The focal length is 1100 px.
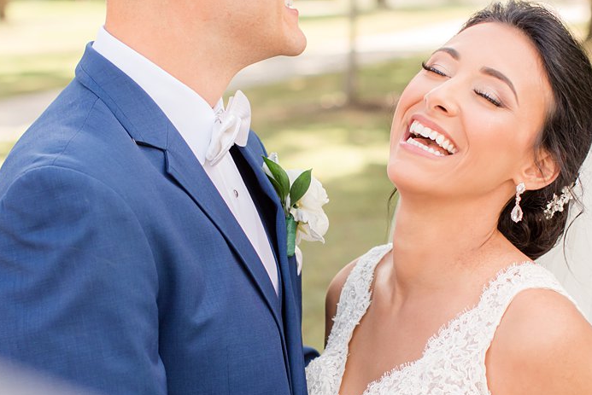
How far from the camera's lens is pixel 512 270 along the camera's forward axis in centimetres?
293

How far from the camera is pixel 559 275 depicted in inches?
140

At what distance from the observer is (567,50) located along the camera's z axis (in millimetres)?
2994

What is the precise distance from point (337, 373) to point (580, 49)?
1150mm

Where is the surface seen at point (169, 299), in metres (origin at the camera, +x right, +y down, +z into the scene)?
(-0.26, 0.21, 2.27)

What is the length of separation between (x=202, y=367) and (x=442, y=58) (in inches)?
46.6

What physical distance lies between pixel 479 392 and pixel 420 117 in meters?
0.73

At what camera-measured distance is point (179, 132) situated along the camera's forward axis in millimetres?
2584

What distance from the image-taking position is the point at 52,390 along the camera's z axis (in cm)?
204

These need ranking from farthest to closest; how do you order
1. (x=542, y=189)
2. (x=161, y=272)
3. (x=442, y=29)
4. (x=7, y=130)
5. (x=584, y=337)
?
1. (x=442, y=29)
2. (x=7, y=130)
3. (x=542, y=189)
4. (x=584, y=337)
5. (x=161, y=272)

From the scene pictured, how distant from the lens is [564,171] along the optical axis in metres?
3.04

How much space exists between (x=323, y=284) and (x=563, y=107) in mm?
5348

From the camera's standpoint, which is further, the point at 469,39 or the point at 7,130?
the point at 7,130

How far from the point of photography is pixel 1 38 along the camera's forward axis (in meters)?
29.0

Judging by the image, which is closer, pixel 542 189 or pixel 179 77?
pixel 179 77

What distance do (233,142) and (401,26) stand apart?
26.4 m

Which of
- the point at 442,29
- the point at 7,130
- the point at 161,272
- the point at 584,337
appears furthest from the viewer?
the point at 442,29

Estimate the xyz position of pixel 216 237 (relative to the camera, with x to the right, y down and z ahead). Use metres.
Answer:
(-0.17, 0.09, 2.39)

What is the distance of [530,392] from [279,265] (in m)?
0.69

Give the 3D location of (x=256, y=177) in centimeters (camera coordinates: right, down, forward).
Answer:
(-10, -5, 287)

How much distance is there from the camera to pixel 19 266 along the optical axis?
2085mm

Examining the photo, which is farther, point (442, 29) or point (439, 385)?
point (442, 29)

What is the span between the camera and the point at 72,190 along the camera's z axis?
2.13 metres
